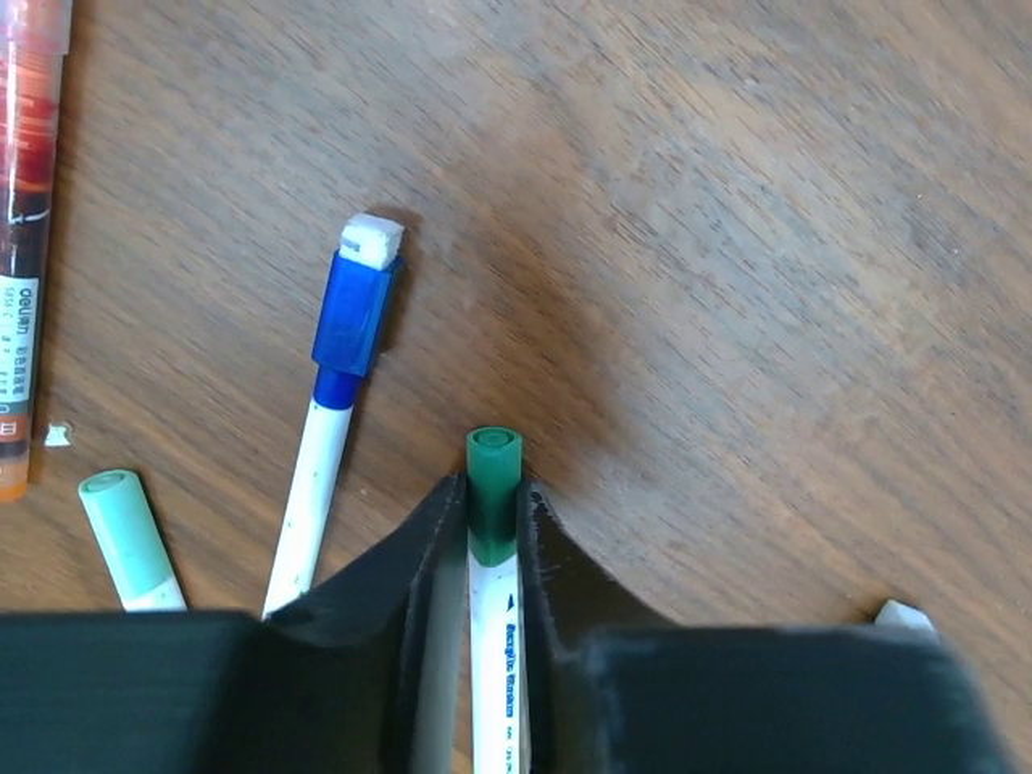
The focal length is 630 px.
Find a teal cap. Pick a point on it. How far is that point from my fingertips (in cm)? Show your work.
Where the fingertips would meet: at (491, 496), depth ≈ 14.8 cm
Teal cap: at (113, 495), depth ≈ 14.5 cm
Ahead = object depth − fingertip depth = 14.5 − 14.8 = -0.3 cm
Right of the fingertips ≈ -8.8 cm
Down from the fingertips ≈ 0.0 cm
Straight-line distance = √(ahead² + right² + down²) = √((-0.3)² + (-8.8)² + 0.0²) = 8.8 cm
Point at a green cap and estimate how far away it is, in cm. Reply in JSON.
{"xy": [492, 450], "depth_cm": 13.5}
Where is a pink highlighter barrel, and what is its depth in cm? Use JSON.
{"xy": [44, 28], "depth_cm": 11.0}
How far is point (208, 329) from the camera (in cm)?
13.7
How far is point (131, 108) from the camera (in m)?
0.120
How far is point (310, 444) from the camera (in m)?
0.136
